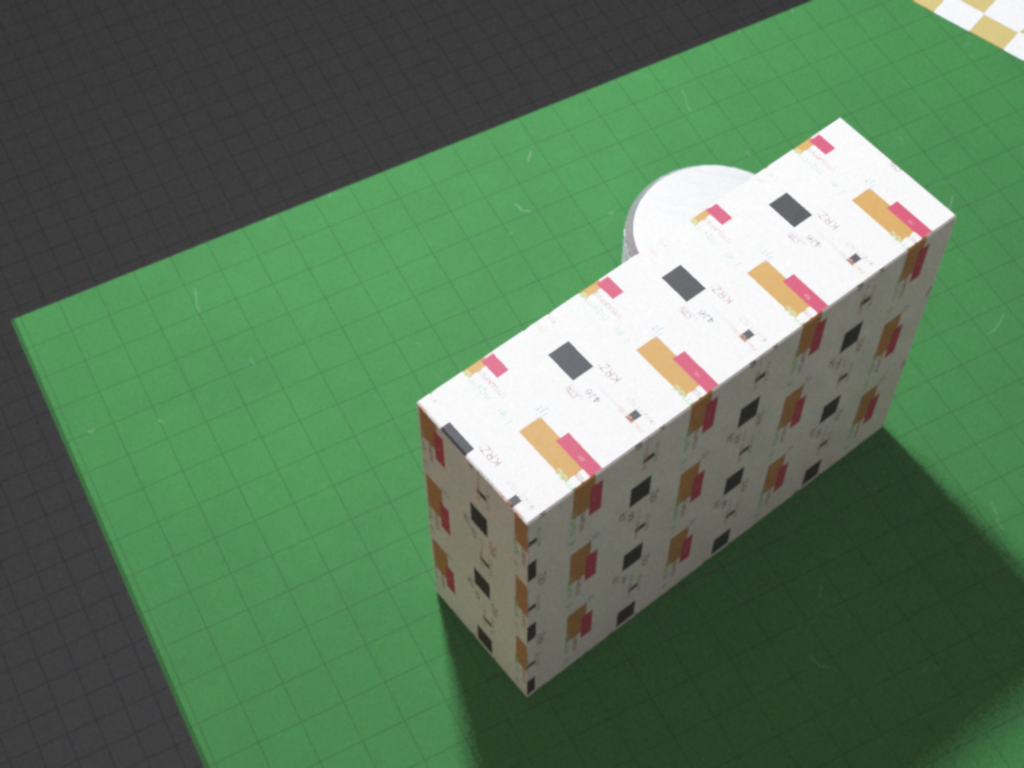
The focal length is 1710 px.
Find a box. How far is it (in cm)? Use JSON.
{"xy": [675, 401], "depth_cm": 60.8}
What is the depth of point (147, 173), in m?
1.981
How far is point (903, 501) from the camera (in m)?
0.764
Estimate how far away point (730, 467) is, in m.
0.682
